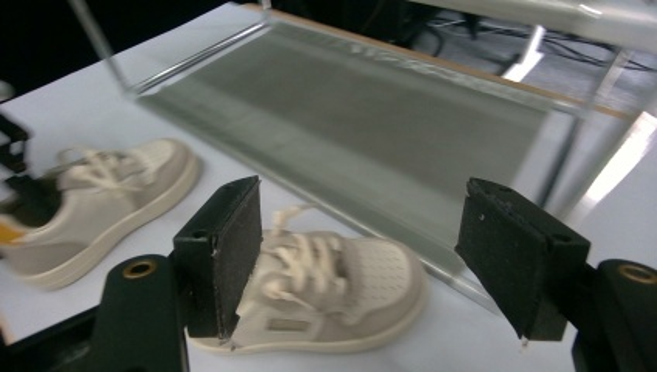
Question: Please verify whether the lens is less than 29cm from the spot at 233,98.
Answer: No

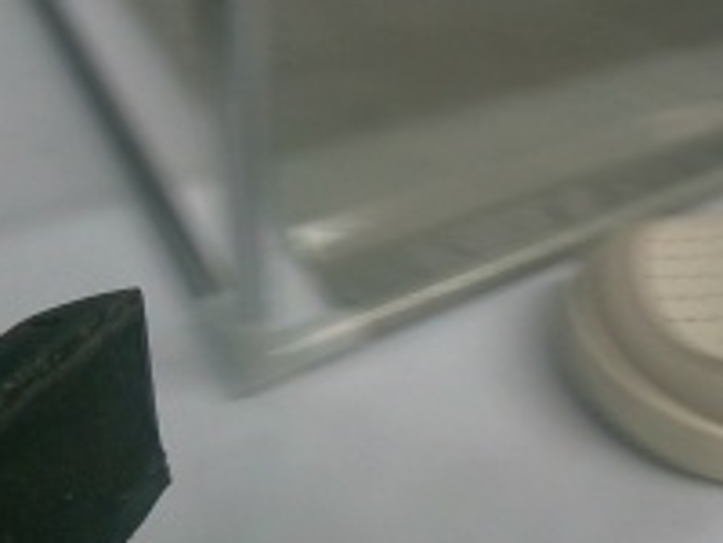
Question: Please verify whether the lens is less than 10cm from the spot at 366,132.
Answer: No

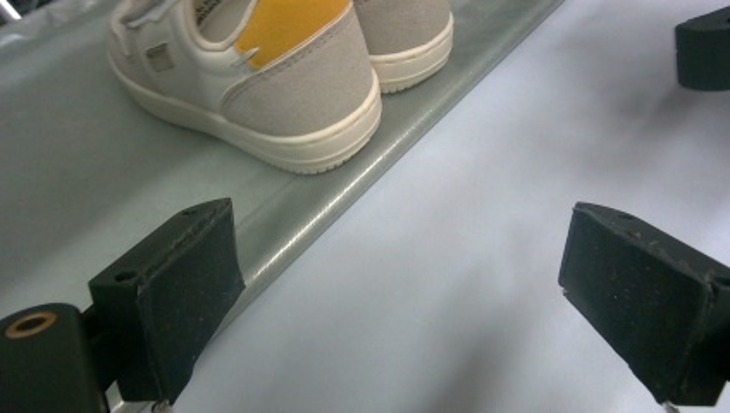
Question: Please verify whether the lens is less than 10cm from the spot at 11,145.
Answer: No

